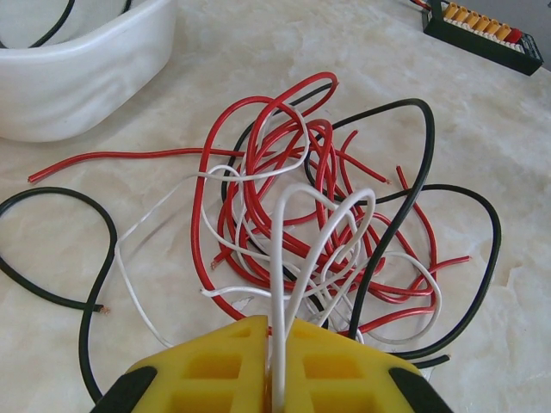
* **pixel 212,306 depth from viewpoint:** 0.163 meters.
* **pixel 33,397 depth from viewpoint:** 0.127 meters.
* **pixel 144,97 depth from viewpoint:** 0.227 meters.
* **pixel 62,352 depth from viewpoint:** 0.137 meters.
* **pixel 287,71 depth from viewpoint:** 0.285 meters.
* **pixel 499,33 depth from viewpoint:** 0.399 meters.
